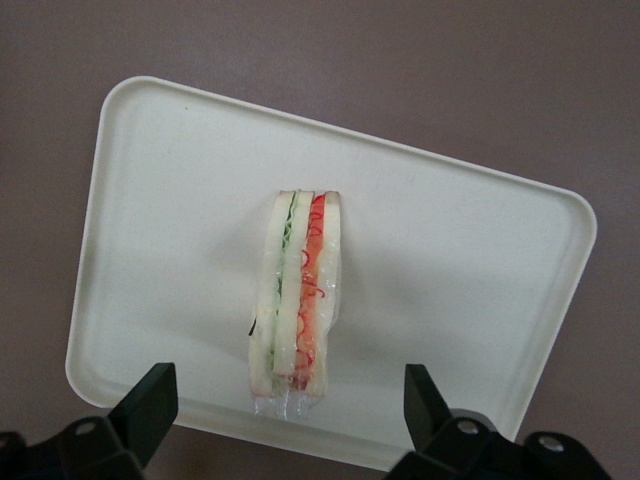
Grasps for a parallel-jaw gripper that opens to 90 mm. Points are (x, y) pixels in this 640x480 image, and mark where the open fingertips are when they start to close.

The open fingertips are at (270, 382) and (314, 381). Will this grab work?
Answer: No

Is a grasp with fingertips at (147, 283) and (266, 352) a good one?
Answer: No

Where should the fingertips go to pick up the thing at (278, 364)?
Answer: [[224, 327], [354, 336]]

